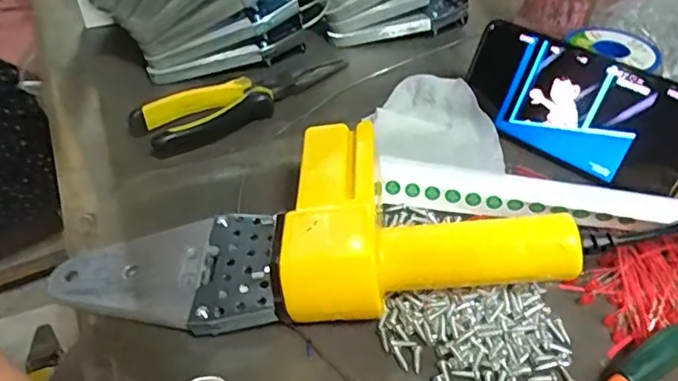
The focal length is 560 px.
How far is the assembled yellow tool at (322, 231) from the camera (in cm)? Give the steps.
Edge pixels: (49, 280), (579, 231)
Physical size across the view ≈ 29.6 cm
Size in the image = √((579 - 49)² + (280 - 231)²) = 532 px
Depth = focal length · physical size / size in the image = 560 · 29.6 / 532 = 31.2 cm
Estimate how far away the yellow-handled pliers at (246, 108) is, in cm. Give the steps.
Edge pixels: (129, 126), (347, 66)
Physical size across the view ≈ 17.8 cm
Size in the image = √((347 - 129)² + (126 - 66)²) = 226 px
Depth = focal length · physical size / size in the image = 560 · 17.8 / 226 = 44.1 cm
